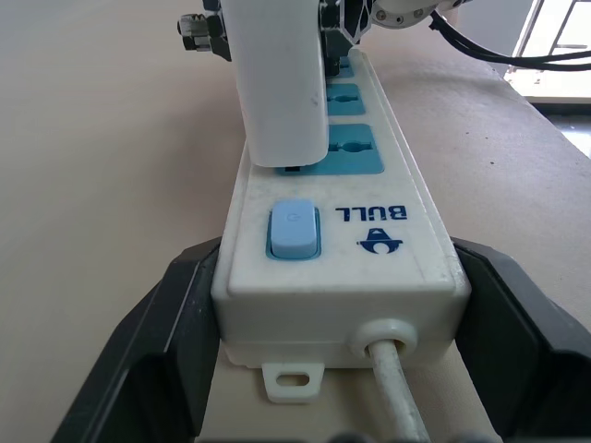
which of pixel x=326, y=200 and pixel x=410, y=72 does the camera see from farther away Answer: Pixel x=410, y=72.
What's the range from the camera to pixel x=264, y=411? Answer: 9 cm.
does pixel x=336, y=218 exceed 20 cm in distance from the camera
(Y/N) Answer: N.
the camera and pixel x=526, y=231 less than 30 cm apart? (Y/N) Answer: Y.
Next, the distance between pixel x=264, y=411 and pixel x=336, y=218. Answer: 5 cm.
